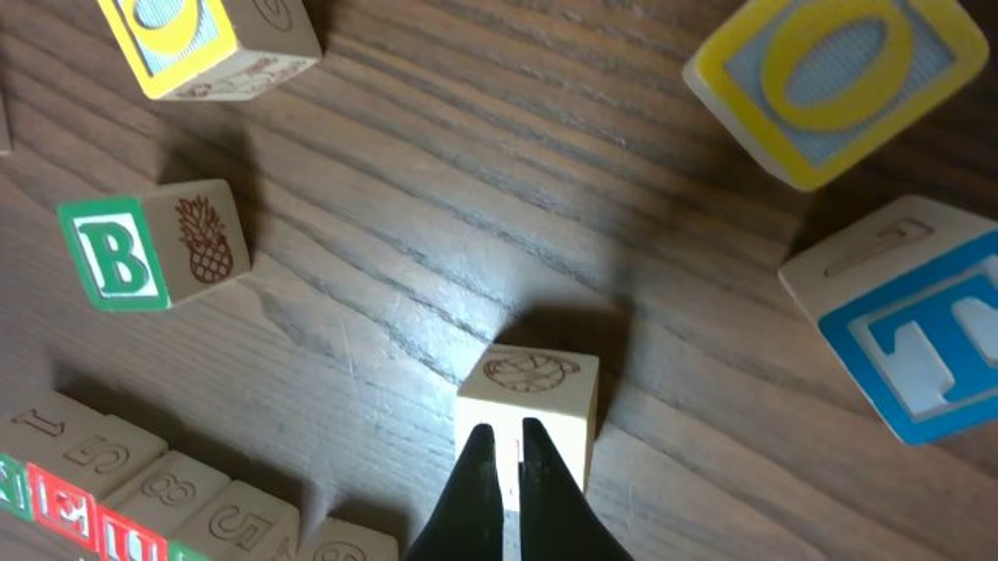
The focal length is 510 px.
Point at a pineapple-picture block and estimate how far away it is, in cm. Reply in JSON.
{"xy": [158, 243], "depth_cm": 12.8}
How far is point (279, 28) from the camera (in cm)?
11.5
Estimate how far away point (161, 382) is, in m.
0.188
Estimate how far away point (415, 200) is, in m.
0.135
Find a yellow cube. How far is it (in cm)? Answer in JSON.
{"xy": [212, 49], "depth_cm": 10.4}
